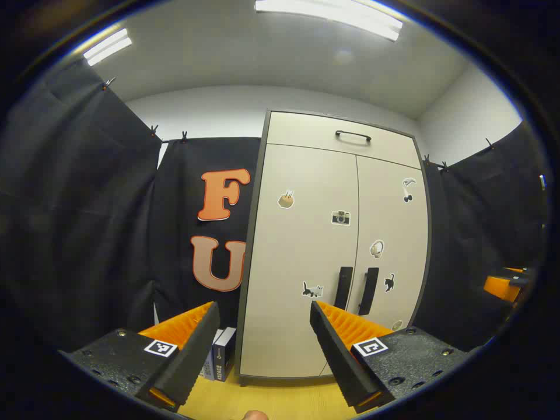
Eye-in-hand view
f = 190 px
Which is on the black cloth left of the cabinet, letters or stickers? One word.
Letters
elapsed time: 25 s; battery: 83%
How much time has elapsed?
The elapsed time is 25 s.
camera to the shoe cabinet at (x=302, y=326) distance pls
Approximately 37.2 cm.
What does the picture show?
A fisheye view past a gripper's orange and black fingers shows a pale cabinet with stickers, standing in front of black curtains with large letters on them.
